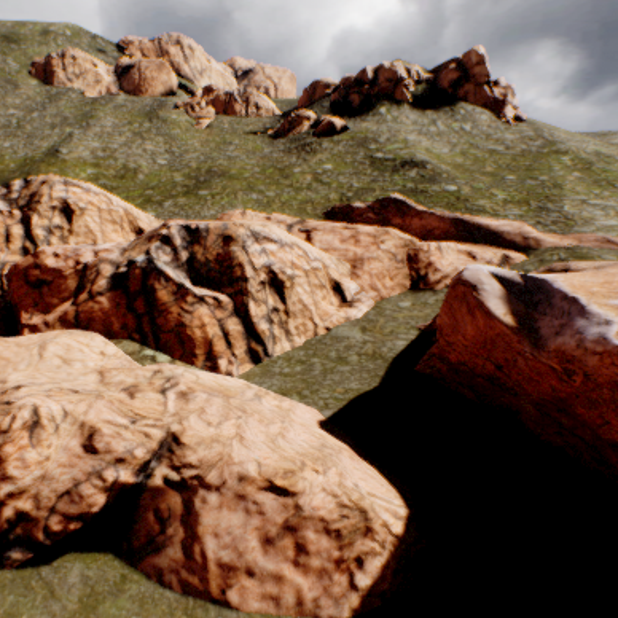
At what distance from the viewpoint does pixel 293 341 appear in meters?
26.9

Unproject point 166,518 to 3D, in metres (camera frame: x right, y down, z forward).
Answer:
(-4.30, 6.31, 14.26)

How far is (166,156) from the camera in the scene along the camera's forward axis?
6552cm

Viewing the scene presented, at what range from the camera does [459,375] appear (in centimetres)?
2191

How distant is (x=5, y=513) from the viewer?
1349cm

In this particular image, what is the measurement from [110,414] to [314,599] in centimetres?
844

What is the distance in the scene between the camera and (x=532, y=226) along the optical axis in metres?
40.4

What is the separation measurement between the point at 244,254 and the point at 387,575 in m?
17.7

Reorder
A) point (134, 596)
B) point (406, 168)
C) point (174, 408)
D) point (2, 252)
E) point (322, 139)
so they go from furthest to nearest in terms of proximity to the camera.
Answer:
point (322, 139) → point (406, 168) → point (2, 252) → point (174, 408) → point (134, 596)

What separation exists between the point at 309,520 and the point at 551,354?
29.0 feet

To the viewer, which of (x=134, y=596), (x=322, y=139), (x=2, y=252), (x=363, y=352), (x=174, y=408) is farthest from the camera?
(x=322, y=139)

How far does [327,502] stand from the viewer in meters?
14.2

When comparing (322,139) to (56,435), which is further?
(322,139)

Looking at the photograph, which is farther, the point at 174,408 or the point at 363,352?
the point at 363,352

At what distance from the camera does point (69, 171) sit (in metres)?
56.9

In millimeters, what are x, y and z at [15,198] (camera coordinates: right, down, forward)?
(-20921, -7761, 35241)

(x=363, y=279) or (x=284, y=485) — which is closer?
(x=284, y=485)

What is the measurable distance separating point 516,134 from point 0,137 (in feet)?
211

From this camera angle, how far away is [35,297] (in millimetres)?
26411

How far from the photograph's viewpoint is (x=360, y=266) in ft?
107

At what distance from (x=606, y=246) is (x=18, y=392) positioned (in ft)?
114

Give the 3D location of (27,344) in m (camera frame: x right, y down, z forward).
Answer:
(-12.74, 1.62, 21.67)

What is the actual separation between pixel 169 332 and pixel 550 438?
16709mm
